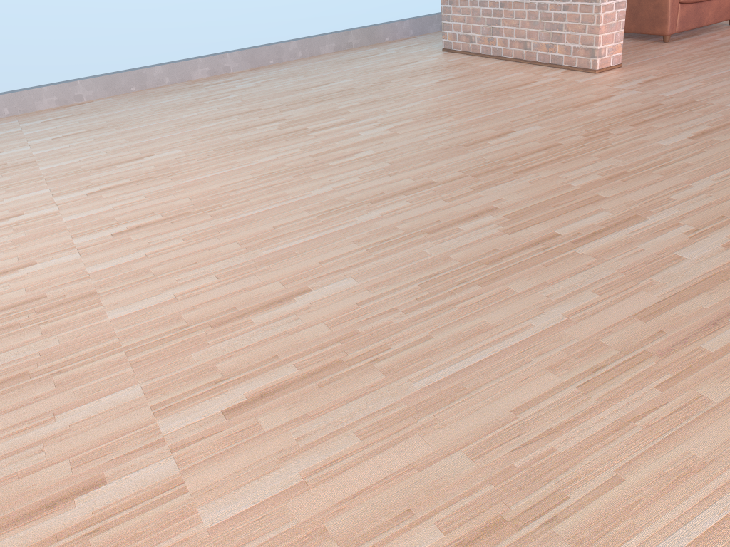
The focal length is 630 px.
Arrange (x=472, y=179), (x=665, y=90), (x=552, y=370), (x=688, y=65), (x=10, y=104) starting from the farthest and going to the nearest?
(x=10, y=104), (x=688, y=65), (x=665, y=90), (x=472, y=179), (x=552, y=370)

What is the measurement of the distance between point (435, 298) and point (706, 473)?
28.3 inches

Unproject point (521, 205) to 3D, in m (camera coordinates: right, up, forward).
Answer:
(0.50, 0.22, 2.02)

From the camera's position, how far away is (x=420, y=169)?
242 cm

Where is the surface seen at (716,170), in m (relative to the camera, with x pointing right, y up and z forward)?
(1.18, 0.34, 2.12)

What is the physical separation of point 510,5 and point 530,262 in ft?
9.16

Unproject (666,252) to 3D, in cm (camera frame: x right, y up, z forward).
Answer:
(79, 6, 166)

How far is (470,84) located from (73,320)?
2.65 meters

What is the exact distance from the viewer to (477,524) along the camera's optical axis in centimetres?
97

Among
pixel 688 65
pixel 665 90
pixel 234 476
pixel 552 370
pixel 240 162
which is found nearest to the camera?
pixel 234 476

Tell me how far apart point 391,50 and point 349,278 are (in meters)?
3.59

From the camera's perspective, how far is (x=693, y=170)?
7.01 ft

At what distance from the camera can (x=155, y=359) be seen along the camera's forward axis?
146 cm

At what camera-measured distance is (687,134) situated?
246cm

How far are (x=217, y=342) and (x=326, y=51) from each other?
4032mm

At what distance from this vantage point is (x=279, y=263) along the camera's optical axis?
183 cm

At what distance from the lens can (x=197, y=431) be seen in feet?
4.01

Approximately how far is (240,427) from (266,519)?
24 centimetres

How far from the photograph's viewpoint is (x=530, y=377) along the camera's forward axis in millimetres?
1268

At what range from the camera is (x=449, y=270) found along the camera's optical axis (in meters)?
1.69

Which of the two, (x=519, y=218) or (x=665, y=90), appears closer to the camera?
(x=519, y=218)

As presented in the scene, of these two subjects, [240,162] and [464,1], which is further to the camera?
[464,1]

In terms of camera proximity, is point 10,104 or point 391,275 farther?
point 10,104
